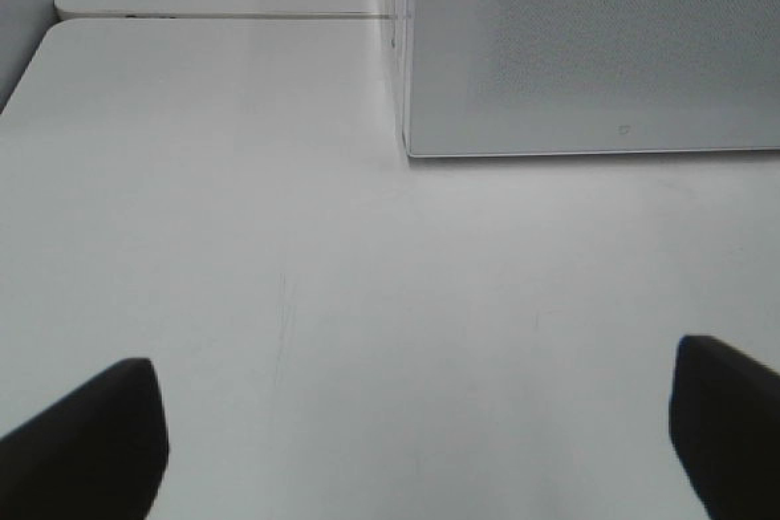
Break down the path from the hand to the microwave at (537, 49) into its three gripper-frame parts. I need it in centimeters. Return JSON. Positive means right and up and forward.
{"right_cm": 9, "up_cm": 3, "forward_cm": 37}
